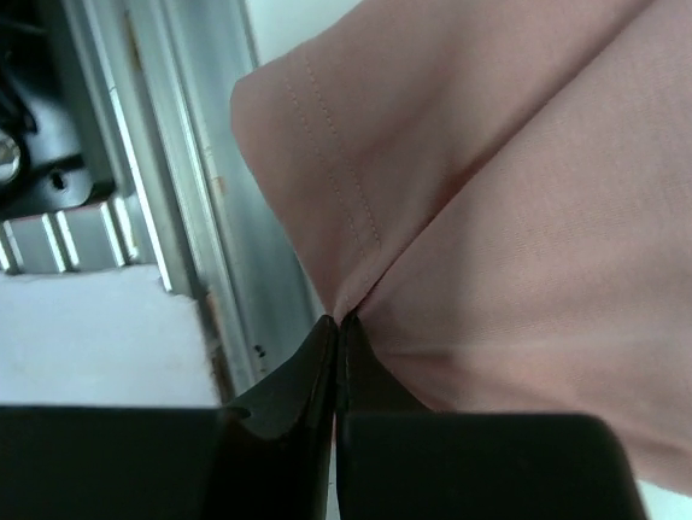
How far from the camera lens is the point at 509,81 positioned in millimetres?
115

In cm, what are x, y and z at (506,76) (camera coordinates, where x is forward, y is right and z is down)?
(11.5, 3.9, -4.5)

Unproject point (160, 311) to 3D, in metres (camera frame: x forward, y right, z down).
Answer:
(0.170, -0.066, 0.019)

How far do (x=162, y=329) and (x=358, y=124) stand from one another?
4.06 inches

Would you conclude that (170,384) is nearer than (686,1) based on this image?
No

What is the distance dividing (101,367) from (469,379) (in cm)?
14.3

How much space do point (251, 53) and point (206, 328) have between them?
0.09 meters

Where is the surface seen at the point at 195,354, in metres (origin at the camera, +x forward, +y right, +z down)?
(0.171, -0.054, 0.034)

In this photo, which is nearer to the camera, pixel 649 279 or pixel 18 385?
pixel 649 279

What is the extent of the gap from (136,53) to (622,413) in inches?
7.06

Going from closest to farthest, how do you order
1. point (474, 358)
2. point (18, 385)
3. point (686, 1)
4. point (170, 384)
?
1. point (686, 1)
2. point (474, 358)
3. point (170, 384)
4. point (18, 385)

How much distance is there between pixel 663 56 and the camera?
0.10 metres

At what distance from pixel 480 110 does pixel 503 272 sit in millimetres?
42

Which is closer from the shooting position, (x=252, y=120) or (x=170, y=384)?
(x=252, y=120)

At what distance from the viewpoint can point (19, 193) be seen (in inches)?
6.63

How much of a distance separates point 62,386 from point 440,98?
0.19 m

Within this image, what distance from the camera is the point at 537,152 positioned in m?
0.12

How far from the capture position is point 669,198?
109 millimetres

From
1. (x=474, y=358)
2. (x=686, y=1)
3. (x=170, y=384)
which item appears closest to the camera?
(x=686, y=1)

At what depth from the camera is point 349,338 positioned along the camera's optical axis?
11.8 cm

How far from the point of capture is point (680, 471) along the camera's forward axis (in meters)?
0.12

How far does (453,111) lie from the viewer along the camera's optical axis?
0.12m

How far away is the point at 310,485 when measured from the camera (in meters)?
0.06
